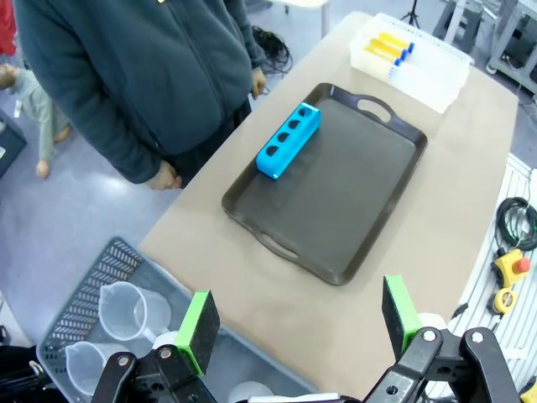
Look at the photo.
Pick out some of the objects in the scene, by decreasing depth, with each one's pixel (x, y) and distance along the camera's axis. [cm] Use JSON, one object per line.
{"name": "black cable coil", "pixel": [278, 60], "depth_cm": 192.5}
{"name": "baby doll", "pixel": [54, 127], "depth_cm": 174.9}
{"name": "yellow tube", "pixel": [376, 43], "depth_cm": 73.5}
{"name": "yellow tube", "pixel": [388, 38], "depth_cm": 73.3}
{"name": "white plastic bin", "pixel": [435, 74], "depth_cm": 70.5}
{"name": "yellow tube", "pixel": [389, 58], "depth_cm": 69.9}
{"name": "black cable coil", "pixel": [508, 214], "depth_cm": 66.5}
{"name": "dark brown tray", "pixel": [324, 215], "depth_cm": 58.0}
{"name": "blue rack", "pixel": [273, 159], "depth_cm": 57.1}
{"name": "clear plastic pitcher", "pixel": [127, 311], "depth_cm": 51.1}
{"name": "gray plastic basket", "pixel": [234, 361], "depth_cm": 49.1}
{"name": "clear plastic pitcher", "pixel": [86, 361], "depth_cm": 42.2}

